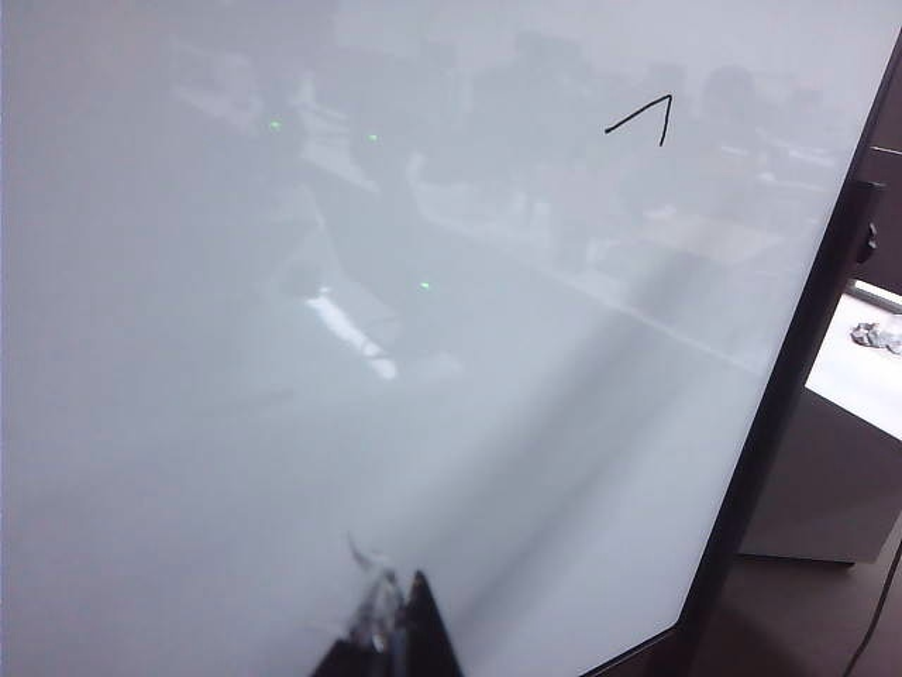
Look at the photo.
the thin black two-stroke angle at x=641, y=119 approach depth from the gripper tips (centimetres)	31.9
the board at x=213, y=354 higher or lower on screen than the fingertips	higher
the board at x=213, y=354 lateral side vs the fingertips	left
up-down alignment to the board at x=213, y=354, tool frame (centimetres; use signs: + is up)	-5.9
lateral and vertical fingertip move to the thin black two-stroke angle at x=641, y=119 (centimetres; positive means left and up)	[-10.9, +1.2]
